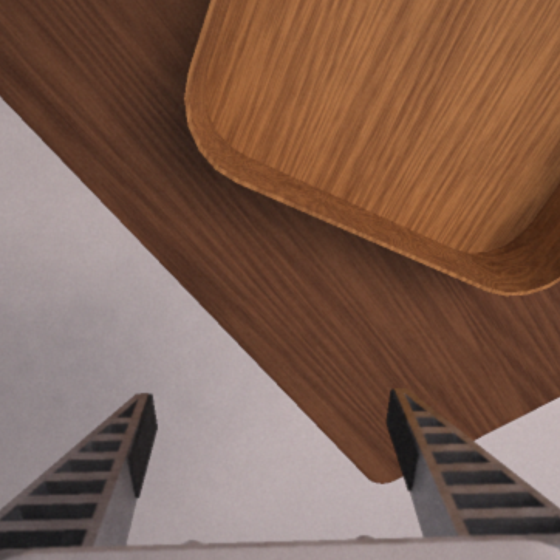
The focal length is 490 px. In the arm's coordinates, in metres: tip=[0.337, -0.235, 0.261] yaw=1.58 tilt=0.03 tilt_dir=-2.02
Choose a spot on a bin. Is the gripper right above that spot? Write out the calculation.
Bin: at (469, 87)
Where the gripper would land: (272, 232)
Offset right in the picture ≈ 0.111 m
Offset up in the picture ≈ 0.086 m
Picture right, in the arm's axes = (cos(yaw), sin(yaw)) = (cos(1.58), sin(1.58)) = (-0.009, 1.000)
Picture up, in the arm's axes = (-sin(yaw), cos(yaw)) = (-1.000, -0.009)
Move = offset right * picture right + offset up * picture up = 0.111 * (-0.009, 1.000) + 0.086 * (-1.000, -0.009) = (-0.087, 0.110) m
New position = tip + move = (0.337, -0.235) + (-0.087, 0.110) = (0.250, -0.125) m
Distance to move = sqrt((-0.087)^2 + 0.110^2) = 0.140 m
Lined up (within 0.02 m)? 0.140 >= 0.02, so no
